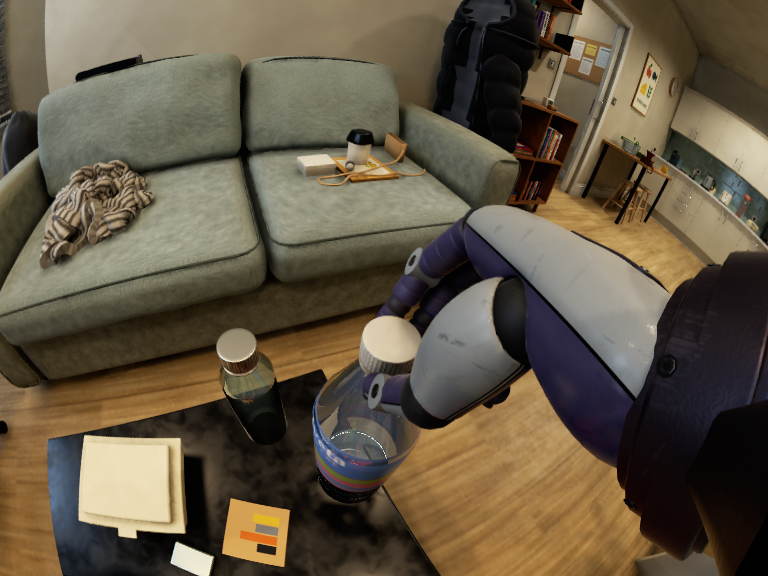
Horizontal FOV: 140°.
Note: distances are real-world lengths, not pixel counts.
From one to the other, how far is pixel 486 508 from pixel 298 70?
1.705m

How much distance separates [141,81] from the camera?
71.5cm

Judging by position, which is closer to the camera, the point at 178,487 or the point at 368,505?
the point at 178,487

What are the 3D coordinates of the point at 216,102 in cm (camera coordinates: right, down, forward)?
(-61.6, -68.3, 90.2)

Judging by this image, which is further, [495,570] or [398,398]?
[495,570]

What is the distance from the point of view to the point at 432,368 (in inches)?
3.67

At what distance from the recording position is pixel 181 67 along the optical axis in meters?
0.770

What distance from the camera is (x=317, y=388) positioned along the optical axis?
49.1 centimetres

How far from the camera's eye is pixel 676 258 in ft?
8.483

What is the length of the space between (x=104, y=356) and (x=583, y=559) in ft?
5.433

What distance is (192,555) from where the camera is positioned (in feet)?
0.803

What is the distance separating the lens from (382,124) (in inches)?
50.55

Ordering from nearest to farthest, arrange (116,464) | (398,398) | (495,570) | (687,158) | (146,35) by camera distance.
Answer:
(398,398) < (116,464) < (495,570) < (146,35) < (687,158)

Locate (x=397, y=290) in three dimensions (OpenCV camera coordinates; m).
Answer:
(0.008, 0.001, 0.180)

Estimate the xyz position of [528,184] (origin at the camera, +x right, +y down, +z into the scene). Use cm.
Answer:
(106.2, -76.1, 206.0)

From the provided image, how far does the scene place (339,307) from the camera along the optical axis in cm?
107.0

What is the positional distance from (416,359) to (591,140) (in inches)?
140.95

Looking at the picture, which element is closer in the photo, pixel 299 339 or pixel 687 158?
pixel 299 339

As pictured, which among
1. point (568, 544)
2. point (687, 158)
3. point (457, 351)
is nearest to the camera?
point (457, 351)

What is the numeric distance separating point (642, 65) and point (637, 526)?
407.6 cm

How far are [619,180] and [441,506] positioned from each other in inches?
177.72

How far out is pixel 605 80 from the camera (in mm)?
2061

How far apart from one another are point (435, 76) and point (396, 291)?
6.313 ft
